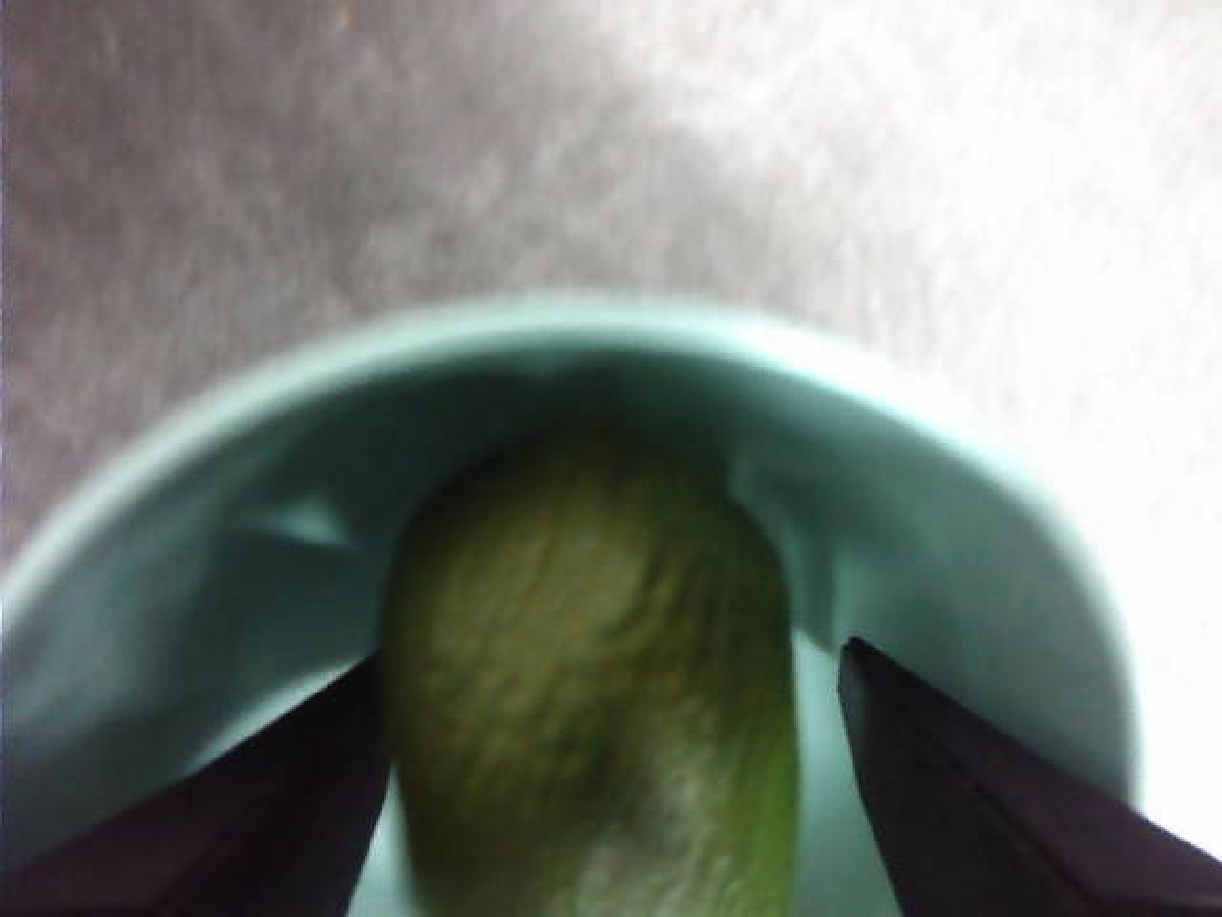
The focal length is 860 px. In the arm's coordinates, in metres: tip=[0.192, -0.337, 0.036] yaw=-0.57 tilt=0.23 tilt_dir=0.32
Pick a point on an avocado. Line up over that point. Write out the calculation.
Avocado: at (592, 669)
Spot straight below the gripper: (632, 667)
Error right in the picture ≈ -0.008 m
Error up in the picture ≈ 0.015 m
Picture right, in the arm's axes = (cos(yaw), sin(yaw)) = (cos(-0.57), sin(-0.57)) = (0.842, -0.540)
Picture up, in the arm's axes = (-sin(yaw), cos(yaw)) = (0.540, 0.842)
Move = error right × picture right + error up × picture up = -0.008 × (0.842, -0.540) + 0.015 × (0.540, 0.842) = (0.001, 0.017) m
Goal = tip + move = (0.192, -0.337) + (0.001, 0.017) = (0.193, -0.320) m
Distance to move = √(0.001² + 0.017²) = 0.017 m
Lined up before moving (within 0.02 m)? 0.017 < 0.02, so yes
